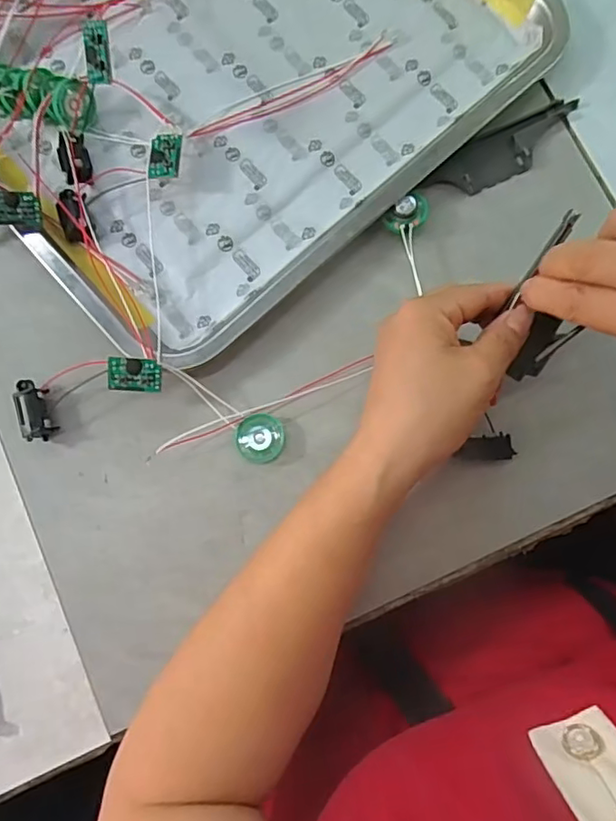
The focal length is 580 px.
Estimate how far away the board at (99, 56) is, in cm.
31.0
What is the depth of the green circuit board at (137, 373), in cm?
32.1
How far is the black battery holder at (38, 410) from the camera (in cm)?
33.8
